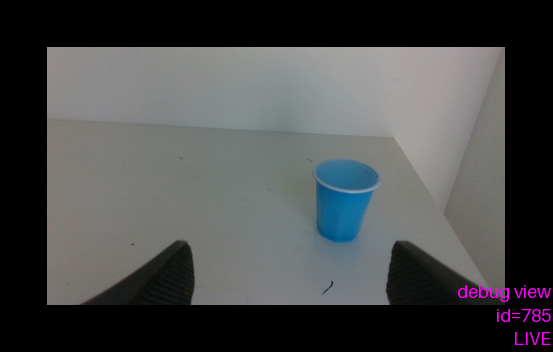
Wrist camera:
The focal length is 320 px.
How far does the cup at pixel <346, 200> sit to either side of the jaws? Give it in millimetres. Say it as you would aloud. Sixty-three millimetres to the right
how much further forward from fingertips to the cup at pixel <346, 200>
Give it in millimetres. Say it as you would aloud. One hundred ninety-seven millimetres
